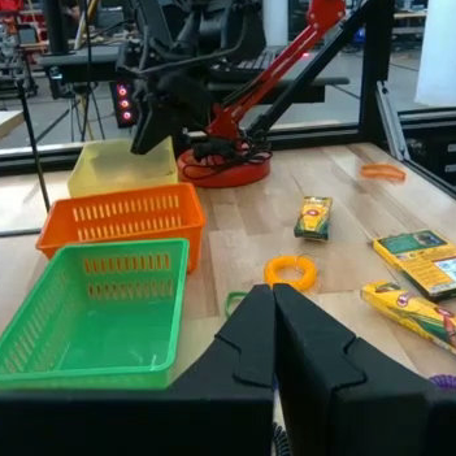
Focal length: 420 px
Want the green tray @ (x=91, y=334) farther from the image centre? Push it from which side, right or left?
[A] right
[B] left
A
Would the green tray @ (x=91, y=334) sit on the left once the photo is rotated through 180 degrees?
[A] yes
[B] no
B
